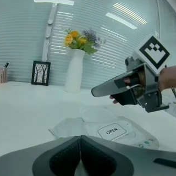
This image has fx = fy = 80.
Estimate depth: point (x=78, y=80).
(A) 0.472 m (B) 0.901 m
A
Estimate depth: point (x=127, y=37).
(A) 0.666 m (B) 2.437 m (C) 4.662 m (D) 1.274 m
A
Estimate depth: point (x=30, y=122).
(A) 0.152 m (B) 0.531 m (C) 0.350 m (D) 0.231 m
A
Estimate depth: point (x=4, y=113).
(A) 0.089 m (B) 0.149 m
B
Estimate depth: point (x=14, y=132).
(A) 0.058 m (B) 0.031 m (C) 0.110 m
C
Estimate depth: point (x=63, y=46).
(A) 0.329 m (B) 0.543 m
B
